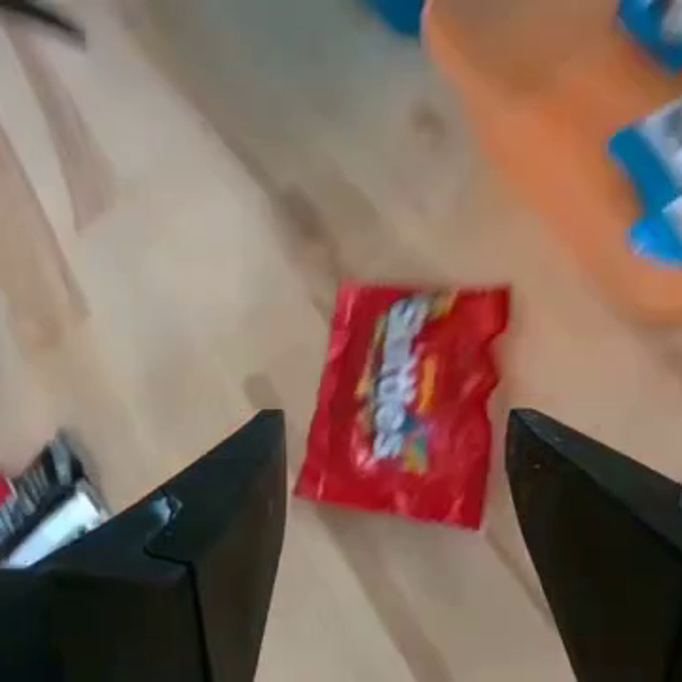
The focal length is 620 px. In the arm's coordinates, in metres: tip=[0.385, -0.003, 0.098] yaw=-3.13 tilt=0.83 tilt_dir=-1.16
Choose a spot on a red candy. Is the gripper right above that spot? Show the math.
Red candy: at (398, 438)
Going straight down, the gripper lands at: (513, 505)
Error right in the image ≈ -0.034 m
Error up in the image ≈ 0.022 m
Image right, in the arm's axes = (cos(yaw), sin(yaw)) = (cos(-3.13), sin(-3.13)) = (-1.000, -0.012)
Image up, in the arm's axes = (-sin(yaw), cos(yaw)) = (0.012, -1.000)
Move = error right × image right + error up × image up = -0.034 × (-1.000, -0.012) + 0.022 × (0.012, -1.000) = (0.034, -0.022) m
New position = tip + move = (0.385, -0.003) + (0.034, -0.022) = (0.419, -0.025) m
Length of the move = √(0.034² + (-0.022)²) = 0.040 m
Lined up (within 0.02 m)? 0.040 ≥ 0.02, so no
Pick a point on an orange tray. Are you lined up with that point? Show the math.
Orange tray: at (557, 82)
Going straight down, the gripper lands at: (513, 505)
Error right in the image ≈ 0.034 m
Error up in the image ≈ 0.158 m
Image right, in the arm's axes = (cos(yaw), sin(yaw)) = (cos(-3.13), sin(-3.13)) = (-1.000, -0.012)
Image up, in the arm's axes = (-sin(yaw), cos(yaw)) = (0.012, -1.000)
Move = error right × image right + error up × image up = 0.034 × (-1.000, -0.012) + 0.158 × (0.012, -1.000) = (-0.032, -0.158) m
New position = tip + move = (0.385, -0.003) + (-0.032, -0.158) = (0.353, -0.161) m
Length of the move = √((-0.032)² + (-0.158)²) = 0.161 m
Lined up (within 0.02 m)? 0.161 ≥ 0.02, so no
